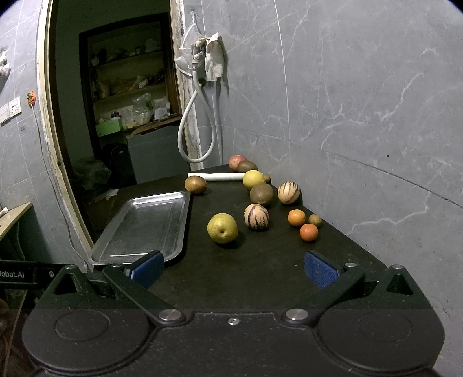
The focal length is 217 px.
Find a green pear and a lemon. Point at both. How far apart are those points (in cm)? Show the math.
Green pear: pixel (222, 228), depth ~ 36.8 cm
Lemon: pixel (253, 179), depth ~ 57.2 cm
Gap across the image ~ 12.4 cm
Depth gap = 57.2 - 36.8 = 20.4 cm
Straight-line distance = sqrt(gap across the image**2 + depth gap**2) = sqrt(12.4**2 + 20.4**2) = 23.9 cm
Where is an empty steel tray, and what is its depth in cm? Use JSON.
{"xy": [144, 226], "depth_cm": 48.5}
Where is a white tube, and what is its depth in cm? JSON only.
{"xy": [215, 176], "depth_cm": 68.7}
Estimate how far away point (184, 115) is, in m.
0.858
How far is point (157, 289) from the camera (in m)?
0.302
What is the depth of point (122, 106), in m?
1.869
